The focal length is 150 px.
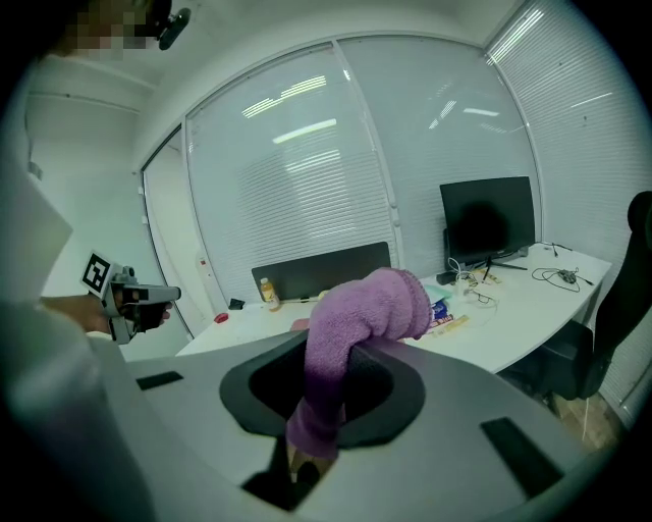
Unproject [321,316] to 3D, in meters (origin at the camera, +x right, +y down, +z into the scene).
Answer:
(-0.003, 0.034, 0.087)

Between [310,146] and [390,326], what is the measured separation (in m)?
0.878

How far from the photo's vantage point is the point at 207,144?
752 mm

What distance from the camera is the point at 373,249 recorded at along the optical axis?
2.435 feet

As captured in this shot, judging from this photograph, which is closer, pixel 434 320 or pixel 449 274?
pixel 434 320

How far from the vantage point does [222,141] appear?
2.419 feet

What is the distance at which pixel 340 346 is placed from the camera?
0.254ft

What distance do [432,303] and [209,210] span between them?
4.346ft

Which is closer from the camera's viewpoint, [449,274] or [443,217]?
[449,274]

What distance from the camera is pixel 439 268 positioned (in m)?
0.737

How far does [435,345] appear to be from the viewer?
1.200ft

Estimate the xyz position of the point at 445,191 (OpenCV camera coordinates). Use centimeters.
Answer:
(50.0, -28.6, 52.3)

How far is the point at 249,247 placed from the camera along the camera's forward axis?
883mm

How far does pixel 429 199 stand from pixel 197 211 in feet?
4.774

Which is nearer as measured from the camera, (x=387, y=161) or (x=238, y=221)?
(x=387, y=161)

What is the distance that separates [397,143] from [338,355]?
900 mm

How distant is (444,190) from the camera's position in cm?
52.3

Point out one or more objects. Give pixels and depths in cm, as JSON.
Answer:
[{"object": "cloth", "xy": [362, 316], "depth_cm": 8.3}]
